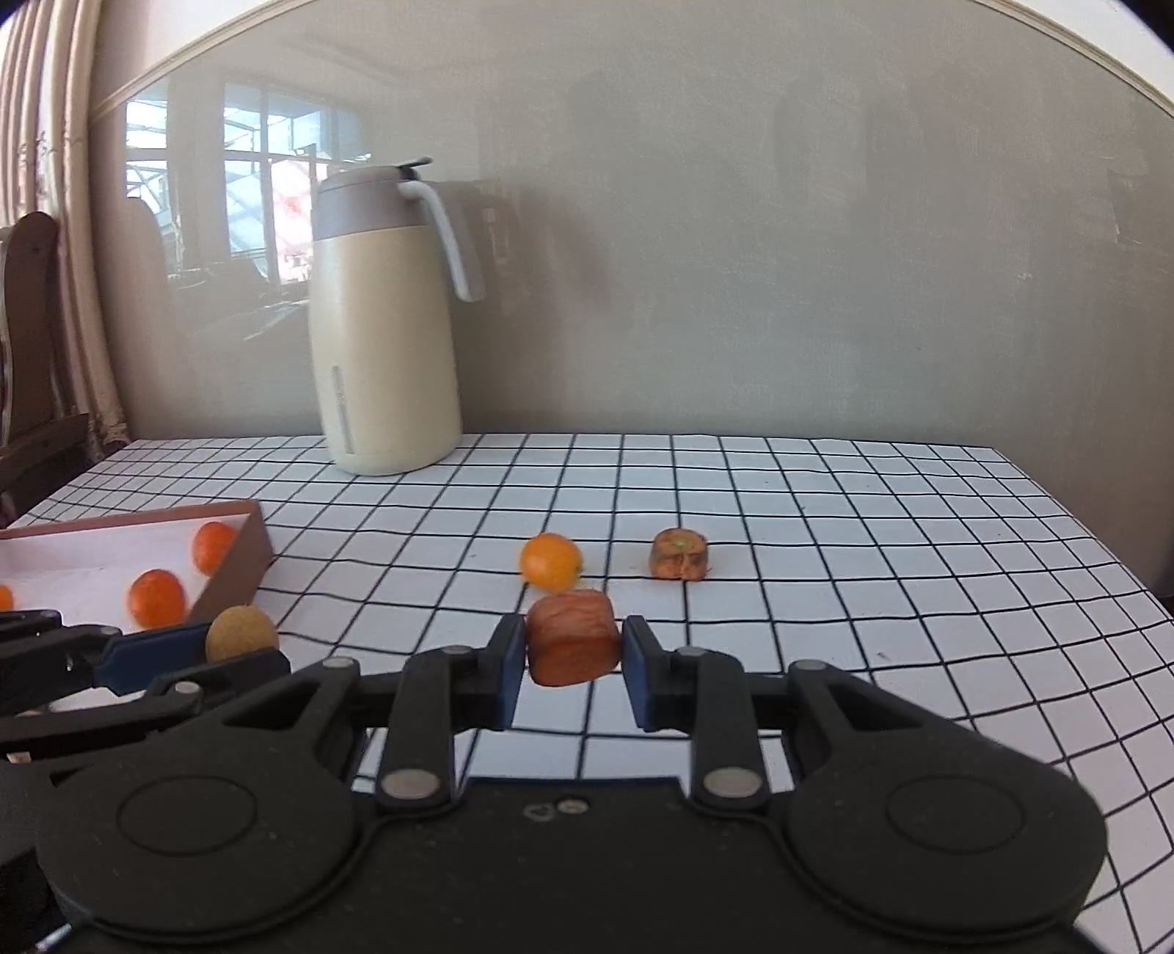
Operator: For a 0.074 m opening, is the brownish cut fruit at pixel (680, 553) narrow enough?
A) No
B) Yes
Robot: B)
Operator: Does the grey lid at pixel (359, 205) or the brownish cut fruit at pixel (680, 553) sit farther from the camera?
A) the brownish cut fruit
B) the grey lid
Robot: B)
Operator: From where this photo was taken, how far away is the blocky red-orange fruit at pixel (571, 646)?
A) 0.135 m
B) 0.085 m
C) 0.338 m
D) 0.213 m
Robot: A)
